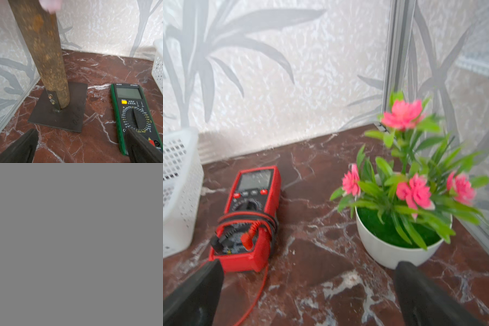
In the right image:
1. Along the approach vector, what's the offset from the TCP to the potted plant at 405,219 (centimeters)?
6.6 centimeters
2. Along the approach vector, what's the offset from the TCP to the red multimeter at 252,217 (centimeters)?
13.7 centimeters
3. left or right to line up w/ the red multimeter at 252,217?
Left
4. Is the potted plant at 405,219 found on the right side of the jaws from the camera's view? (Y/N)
Y
